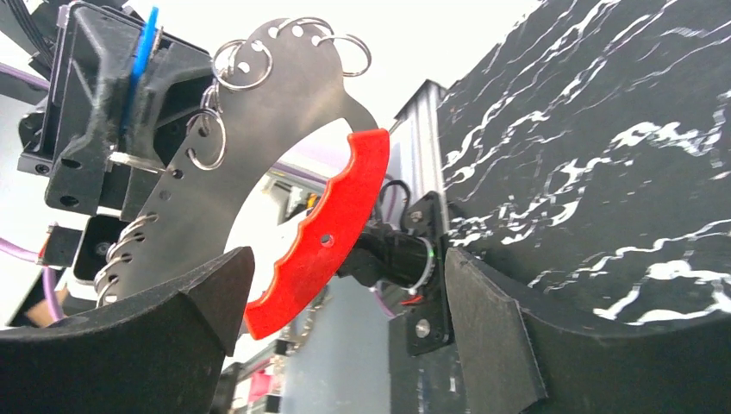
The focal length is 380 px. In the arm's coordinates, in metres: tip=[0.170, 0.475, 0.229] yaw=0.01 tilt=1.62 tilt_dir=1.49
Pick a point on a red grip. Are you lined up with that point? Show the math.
Red grip: pixel (328, 232)
Spot straight below the gripper: (635, 364)
Error right in the picture: about -0.005 m
Error up in the picture: about 0.013 m
Picture right, in the arm's axes = (cos(yaw), sin(yaw)) = (cos(0.01), sin(0.01)) = (1.000, 0.010)
Picture up, in the arm's axes = (-sin(yaw), cos(yaw)) = (-0.010, 1.000)
Move = error right * picture right + error up * picture up = -0.005 * (1.000, 0.010) + 0.013 * (-0.010, 1.000) = (-0.005, 0.013) m
New position = tip + move = (0.170, 0.475) + (-0.005, 0.013) = (0.165, 0.488) m
Distance to move = sqrt((-0.005)^2 + 0.013^2) = 0.014 m
Lined up (within 0.02 m)? 0.014 < 0.02, so yes
